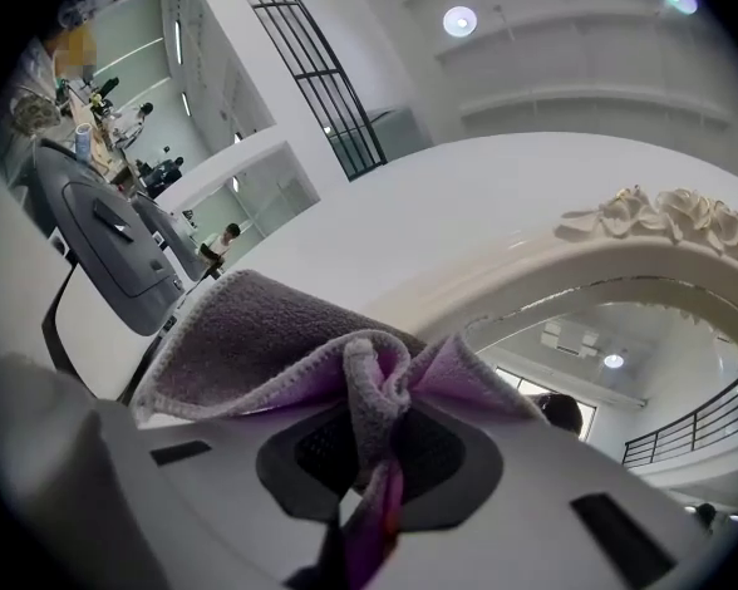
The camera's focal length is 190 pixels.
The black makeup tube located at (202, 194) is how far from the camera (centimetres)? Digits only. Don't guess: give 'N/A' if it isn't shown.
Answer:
N/A
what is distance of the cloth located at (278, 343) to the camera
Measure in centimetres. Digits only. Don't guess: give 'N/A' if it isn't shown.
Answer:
9
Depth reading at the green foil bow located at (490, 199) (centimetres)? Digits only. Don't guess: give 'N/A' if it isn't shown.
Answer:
N/A
